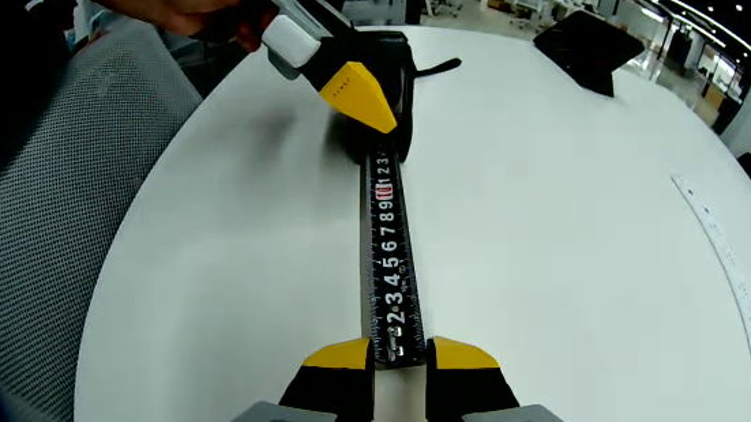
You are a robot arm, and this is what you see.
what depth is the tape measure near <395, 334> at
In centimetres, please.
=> 11.1 centimetres.
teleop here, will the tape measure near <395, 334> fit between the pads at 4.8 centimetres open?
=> Yes.
